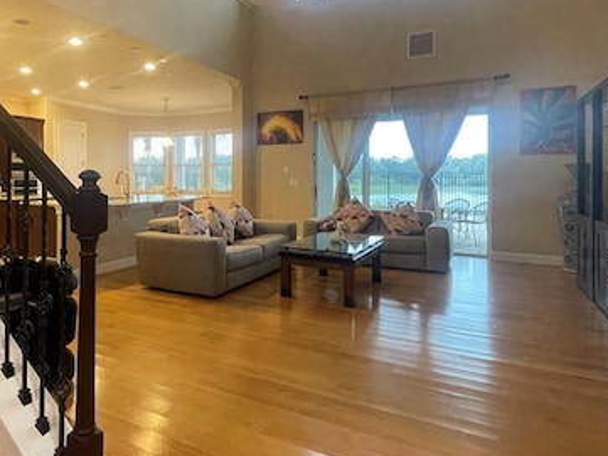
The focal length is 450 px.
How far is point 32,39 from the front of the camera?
4.47m

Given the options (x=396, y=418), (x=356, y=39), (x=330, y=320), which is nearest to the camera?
(x=396, y=418)

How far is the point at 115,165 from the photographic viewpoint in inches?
392

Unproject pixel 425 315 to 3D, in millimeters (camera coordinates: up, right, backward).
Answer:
(-666, 902, -3967)

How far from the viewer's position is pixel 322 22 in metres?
7.02

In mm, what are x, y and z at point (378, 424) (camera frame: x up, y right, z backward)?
(-872, 297, -2259)

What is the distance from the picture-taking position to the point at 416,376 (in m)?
2.82

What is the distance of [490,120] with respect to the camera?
660cm

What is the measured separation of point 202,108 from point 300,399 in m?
9.04

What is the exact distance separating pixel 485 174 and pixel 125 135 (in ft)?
25.2

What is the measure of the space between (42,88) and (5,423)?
7529 millimetres

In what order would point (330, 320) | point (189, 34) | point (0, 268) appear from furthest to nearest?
point (189, 34)
point (330, 320)
point (0, 268)

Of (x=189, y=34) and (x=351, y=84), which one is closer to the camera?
(x=189, y=34)

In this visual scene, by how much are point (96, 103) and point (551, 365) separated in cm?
888

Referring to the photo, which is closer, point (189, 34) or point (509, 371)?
point (509, 371)

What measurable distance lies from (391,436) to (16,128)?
196 centimetres

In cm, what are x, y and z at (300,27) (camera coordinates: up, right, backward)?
(325, -9, -712)

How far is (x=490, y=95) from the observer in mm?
6458

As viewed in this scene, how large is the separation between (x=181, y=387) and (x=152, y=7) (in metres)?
4.34

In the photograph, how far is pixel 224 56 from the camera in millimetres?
6652

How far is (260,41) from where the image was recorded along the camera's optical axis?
734 cm

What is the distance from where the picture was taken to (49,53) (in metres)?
4.99

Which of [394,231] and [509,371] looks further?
[394,231]
